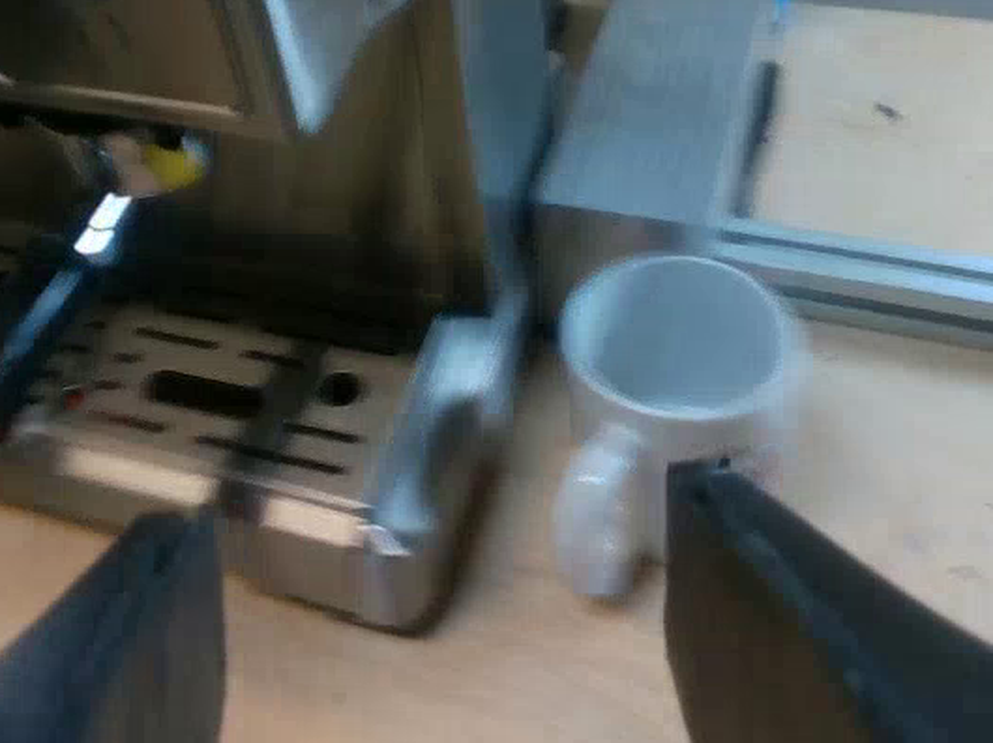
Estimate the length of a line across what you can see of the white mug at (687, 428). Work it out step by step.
Physical size ≈ 7.8 cm
Endpoints: (572, 426), (785, 431)
Size in the image = √((785 − 572)² + (431 − 426)²) = 213 px
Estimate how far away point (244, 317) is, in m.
0.506
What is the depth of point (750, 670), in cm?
9.8
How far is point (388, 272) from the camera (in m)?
0.500
